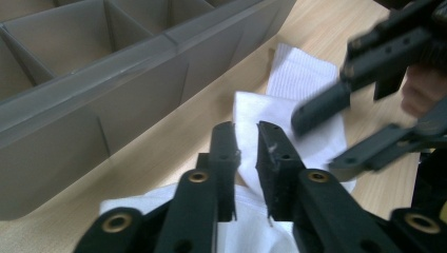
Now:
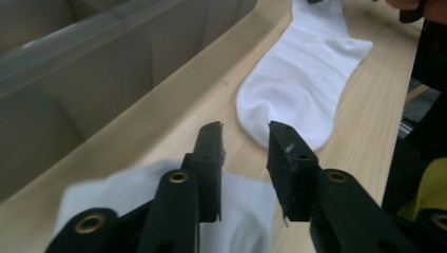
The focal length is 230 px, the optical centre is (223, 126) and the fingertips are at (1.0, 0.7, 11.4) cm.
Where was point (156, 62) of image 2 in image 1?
[188, 82]
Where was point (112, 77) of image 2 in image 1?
[148, 96]
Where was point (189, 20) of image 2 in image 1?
[225, 42]
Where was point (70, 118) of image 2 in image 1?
[104, 134]
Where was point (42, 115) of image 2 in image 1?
[82, 131]
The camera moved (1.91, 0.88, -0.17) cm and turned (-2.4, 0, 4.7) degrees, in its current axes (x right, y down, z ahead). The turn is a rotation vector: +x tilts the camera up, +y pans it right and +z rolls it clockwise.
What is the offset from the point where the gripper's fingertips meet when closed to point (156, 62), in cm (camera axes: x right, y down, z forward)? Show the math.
Match in image 1: (188, 82)
Lens distortion: small
With the camera's turn undone = (188, 82) rotated by (2.4, 0, -4.7) degrees = (184, 75)
Shift in x = 184 - 156 = 28 px
Pixels from centre = 184 - 223 = -39 px
Depth = (focal length * move right - pixels from centre * move ahead) / shift = (230 * 1.91 - (-39) * (-0.17)) / 28 = (439.3 - 6.63) / 28 = 432.67 / 28 = 15.5 cm
Right of the camera = (x - centre x) * depth / focal length = (156 - 223) * 15.5 / 230 = -4.5 cm
Down from the camera = (y - centre y) * depth / focal length = (62 - 126) * 15.5 / 230 = -4.3 cm
From the fingertips = (right, down, depth) - fingertips = (-4.5, -4.3, 15.5) - (1.0, 0.7, 11.4) = (-5.5, -5.0, 4.1) cm
Is that point where the fingertips would close? no
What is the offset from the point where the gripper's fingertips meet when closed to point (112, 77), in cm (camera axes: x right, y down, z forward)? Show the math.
Match in image 1: (148, 96)
Lens distortion: small
With the camera's turn undone = (148, 96) rotated by (2.4, 0, -4.7) degrees = (145, 92)
Shift in x = 145 - 112 = 33 px
Pixels from centre = 145 - 223 = -78 px
Depth = (focal length * move right - pixels from centre * move ahead) / shift = (230 * 1.91 - (-78) * (-0.17)) / 33 = (439.3 - 13.26) / 33 = 426.04 / 33 = 12.9 cm
Right of the camera = (x - centre x) * depth / focal length = (112 - 223) * 12.9 / 230 = -6.2 cm
Down from the camera = (y - centre y) * depth / focal length = (77 - 126) * 12.9 / 230 = -2.7 cm
From the fingertips = (right, down, depth) - fingertips = (-6.2, -2.7, 12.9) - (1.0, 0.7, 11.4) = (-7.2, -3.4, 1.5) cm
Is that point where the fingertips would close? no
